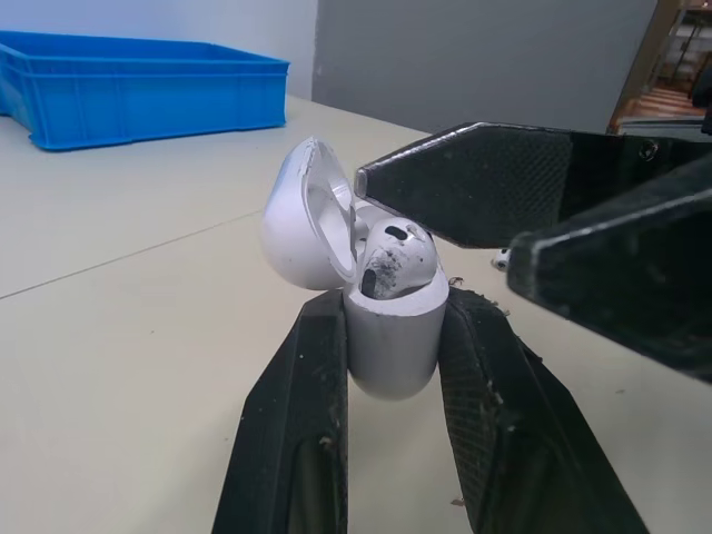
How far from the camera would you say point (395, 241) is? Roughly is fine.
8 centimeters
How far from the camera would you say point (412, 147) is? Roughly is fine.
8 centimeters
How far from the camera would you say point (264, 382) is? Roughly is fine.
7 centimeters
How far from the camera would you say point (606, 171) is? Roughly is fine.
9 centimeters
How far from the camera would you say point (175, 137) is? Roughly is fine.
49 centimeters
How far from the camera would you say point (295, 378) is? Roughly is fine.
7 centimeters
